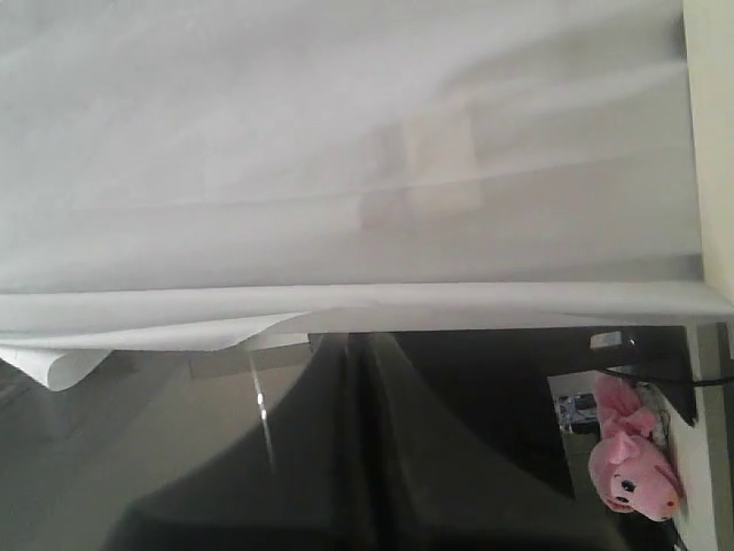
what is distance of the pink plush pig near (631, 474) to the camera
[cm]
about 86.5 centimeters
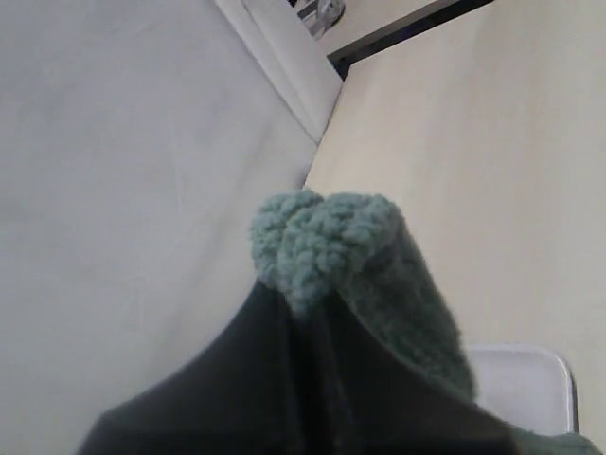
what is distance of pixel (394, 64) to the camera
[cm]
about 89.0 centimeters
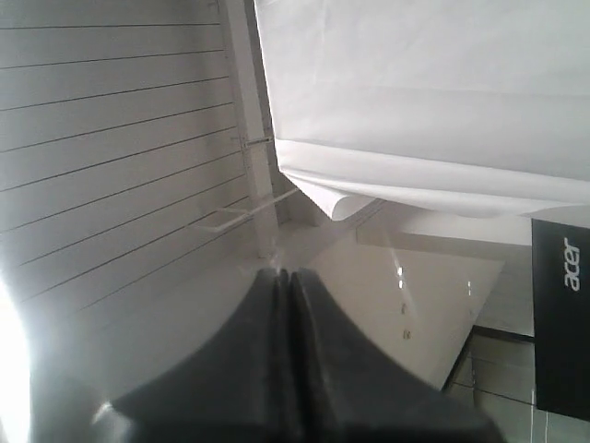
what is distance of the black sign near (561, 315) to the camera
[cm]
about 83.7 centimeters
